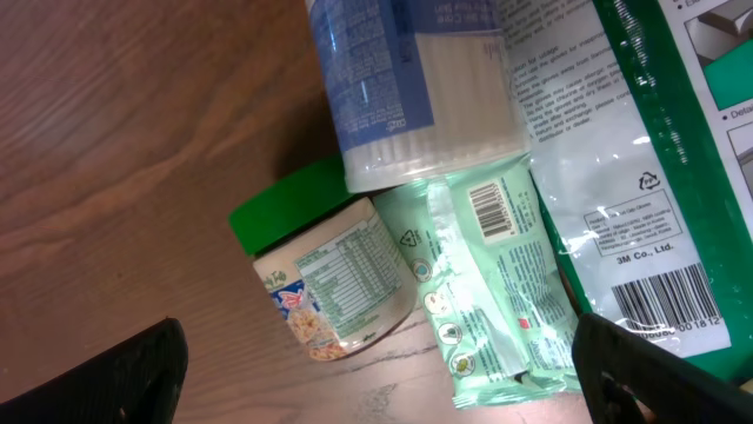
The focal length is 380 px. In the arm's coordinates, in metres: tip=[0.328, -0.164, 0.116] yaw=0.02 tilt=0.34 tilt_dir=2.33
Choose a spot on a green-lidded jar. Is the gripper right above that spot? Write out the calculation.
Green-lidded jar: pixel (320, 247)
Where the gripper would land: (422, 242)
Gap right in the picture: about -0.039 m
Gap up in the picture: about 0.006 m
Picture right, in the arm's axes = (cos(yaw), sin(yaw)) = (cos(0.02), sin(0.02)) = (1.000, 0.020)
Picture up, in the arm's axes = (-sin(yaw), cos(yaw)) = (-0.020, 1.000)
Move = gap right * picture right + gap up * picture up = -0.039 * (1.000, 0.020) + 0.006 * (-0.020, 1.000) = (-0.039, 0.005) m
Target = tip + move = (0.328, -0.164) + (-0.039, 0.005) = (0.289, -0.159) m
Length of the move = sqrt((-0.039)^2 + 0.005^2) = 0.039 m
Lined up (within 0.02 m)? 0.039 >= 0.02, so no
